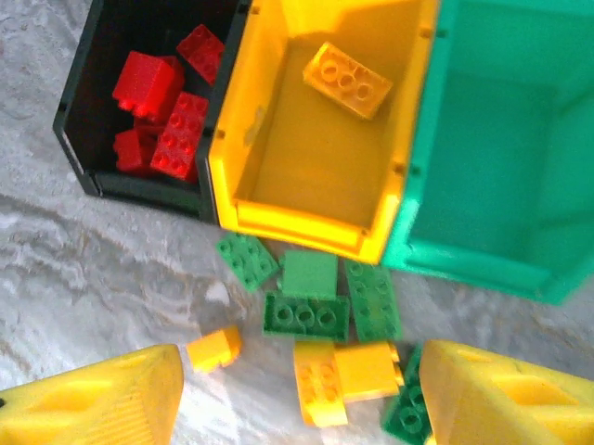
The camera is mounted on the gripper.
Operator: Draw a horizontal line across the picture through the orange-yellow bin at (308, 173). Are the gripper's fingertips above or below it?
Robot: Below
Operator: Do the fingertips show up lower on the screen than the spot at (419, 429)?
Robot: No
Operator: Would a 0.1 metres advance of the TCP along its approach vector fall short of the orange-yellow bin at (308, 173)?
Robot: Yes
